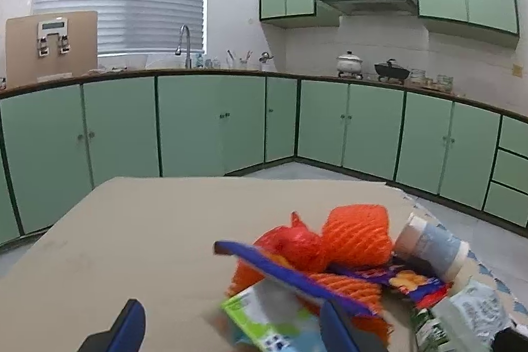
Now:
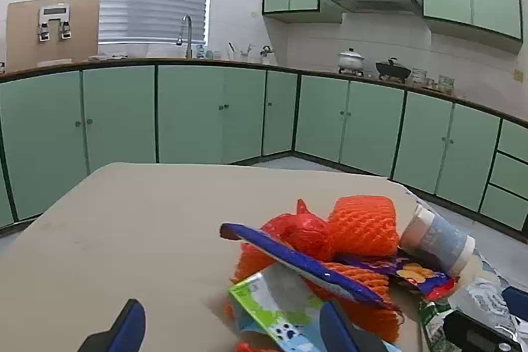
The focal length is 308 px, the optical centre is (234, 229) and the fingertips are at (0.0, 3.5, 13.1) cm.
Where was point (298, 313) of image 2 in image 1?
[288, 325]
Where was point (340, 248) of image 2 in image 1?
[333, 259]
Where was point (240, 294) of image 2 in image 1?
[232, 309]
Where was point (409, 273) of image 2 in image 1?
[402, 281]
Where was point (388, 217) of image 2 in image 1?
[380, 227]
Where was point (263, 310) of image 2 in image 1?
[253, 324]
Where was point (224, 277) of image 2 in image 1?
[218, 291]
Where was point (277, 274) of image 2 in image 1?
[268, 288]
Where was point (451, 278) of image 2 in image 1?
[445, 284]
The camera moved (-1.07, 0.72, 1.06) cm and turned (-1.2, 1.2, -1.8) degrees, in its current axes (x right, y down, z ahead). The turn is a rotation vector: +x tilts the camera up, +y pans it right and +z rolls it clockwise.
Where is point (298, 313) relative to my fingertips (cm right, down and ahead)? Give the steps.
In image 1: (288, 325)
Lens distortion: small
Corrected for the turn = (288, 325) rotated by (1.2, -1.2, 1.8) degrees = (278, 319)
Parallax in x = 278 - 298 = -20 px
Pixels from centre = 278 - 234 = 44 px
Depth = (focal length · move right - pixels from centre · move ahead) / parallax = (308 · (-1.07) - 44 · 1.06) / (-20) = (-329.56 - 46.64) / (-20) = -376.2 / (-20) = 18.8 cm
Right of the camera ≈ 4.1 cm
Down from the camera ≈ 5.4 cm
From the fingertips = (right, down, depth) - fingertips = (4.1, 5.4, 18.8) - (0.0, 3.5, 13.1) = (4.1, 1.9, 5.7) cm
If I closed now, would that point be between the fingertips? no
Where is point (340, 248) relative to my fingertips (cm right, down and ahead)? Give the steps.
In image 1: (333, 259)
Lens distortion: small
Corrected for the turn = (333, 259) rotated by (1.2, -1.2, 1.8) degrees = (325, 255)
Parallax in x = 325 - 340 = -15 px
Pixels from centre = 325 - 234 = 91 px
Depth = (focal length · move right - pixels from centre · move ahead) / parallax = (308 · (-1.07) - 91 · 1.06) / (-15) = (-329.56 - 96.46) / (-15) = -426.02 / (-15) = 28.4 cm
Right of the camera ≈ 10.2 cm
Down from the camera ≈ 1.9 cm
From the fingertips = (right, down, depth) - fingertips = (10.2, 1.9, 28.4) - (0.0, 3.5, 13.1) = (10.2, -1.6, 15.3) cm
If I closed now, would that point be between the fingertips? no
